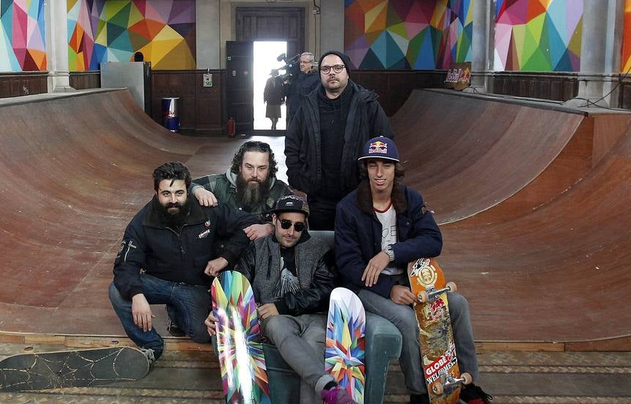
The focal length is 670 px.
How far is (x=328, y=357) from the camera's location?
2.50 m

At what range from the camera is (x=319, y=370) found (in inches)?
95.5

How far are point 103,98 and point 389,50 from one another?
248 inches

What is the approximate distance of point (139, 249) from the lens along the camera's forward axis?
2.99 metres

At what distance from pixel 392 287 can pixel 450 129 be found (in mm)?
6635

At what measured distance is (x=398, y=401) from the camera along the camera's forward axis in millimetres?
2834

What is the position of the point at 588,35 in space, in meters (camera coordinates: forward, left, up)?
(6.68, -2.66, 1.64)

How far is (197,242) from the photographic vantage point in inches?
121

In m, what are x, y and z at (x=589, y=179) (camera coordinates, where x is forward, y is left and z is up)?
(5.39, -2.12, 0.18)

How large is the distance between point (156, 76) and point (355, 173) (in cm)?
1117

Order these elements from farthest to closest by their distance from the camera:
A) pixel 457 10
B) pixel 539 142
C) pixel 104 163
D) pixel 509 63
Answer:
pixel 457 10 → pixel 509 63 → pixel 104 163 → pixel 539 142

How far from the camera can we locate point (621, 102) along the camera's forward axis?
657cm

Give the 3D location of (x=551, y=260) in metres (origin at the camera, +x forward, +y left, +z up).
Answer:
(4.48, -1.51, -0.37)

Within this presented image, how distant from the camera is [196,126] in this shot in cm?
1411

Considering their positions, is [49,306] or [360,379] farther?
[49,306]

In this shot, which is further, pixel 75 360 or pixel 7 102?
pixel 7 102

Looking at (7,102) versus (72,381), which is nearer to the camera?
(72,381)

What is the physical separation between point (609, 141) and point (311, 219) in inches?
132

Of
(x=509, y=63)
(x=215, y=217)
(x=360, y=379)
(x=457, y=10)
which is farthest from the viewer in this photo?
(x=457, y=10)

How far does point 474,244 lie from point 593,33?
2.97 metres

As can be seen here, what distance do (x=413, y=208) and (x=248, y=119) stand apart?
11.5m

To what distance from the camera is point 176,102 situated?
13.6 meters

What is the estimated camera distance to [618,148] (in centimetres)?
537
